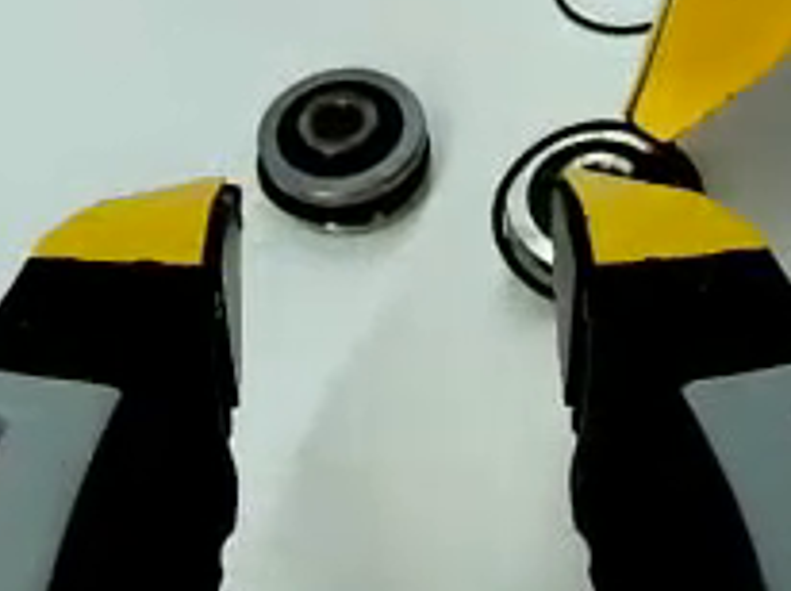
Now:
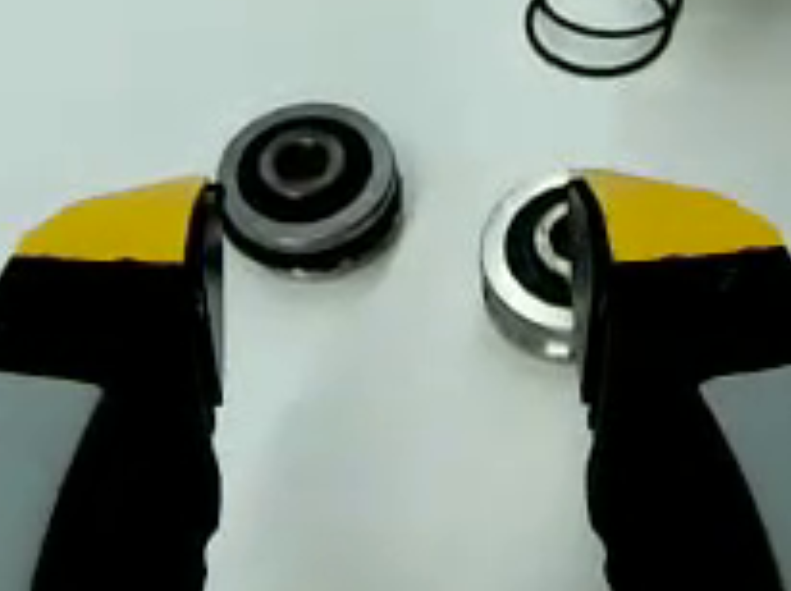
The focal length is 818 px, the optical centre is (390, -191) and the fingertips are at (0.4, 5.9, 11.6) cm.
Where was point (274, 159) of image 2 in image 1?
[311, 119]
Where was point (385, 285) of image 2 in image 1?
[416, 238]
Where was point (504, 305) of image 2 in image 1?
[529, 255]
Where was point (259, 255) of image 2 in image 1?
[295, 209]
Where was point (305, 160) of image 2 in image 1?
[339, 120]
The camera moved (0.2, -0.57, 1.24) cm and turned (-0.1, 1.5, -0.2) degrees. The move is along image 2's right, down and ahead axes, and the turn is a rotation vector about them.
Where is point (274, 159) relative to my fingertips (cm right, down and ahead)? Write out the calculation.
In image 1: (311, 119)
Lens distortion: too large to triangulate
Estimated depth ≈ 17.4 cm
Right of the camera ≈ -2.7 cm
Down from the camera ≈ 8.0 cm
From the fingertips = (right, down, depth) − fingertips = (-2.7, 8.0, 17.4) − (0.4, 5.9, 11.6) = (-3.1, 2.1, 5.8) cm
If I closed now, would that point be between the fingertips? no
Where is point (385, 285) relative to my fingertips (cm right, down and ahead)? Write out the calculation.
In image 1: (416, 238)
Lens distortion: too large to triangulate
Estimated depth ≈ 16.2 cm
Right of the camera ≈ -0.1 cm
Down from the camera ≈ 10.8 cm
From the fingertips = (right, down, depth) − fingertips = (-0.1, 10.8, 16.2) − (0.4, 5.9, 11.6) = (-0.5, 4.9, 4.6) cm
If I closed now, would that point be between the fingertips? no
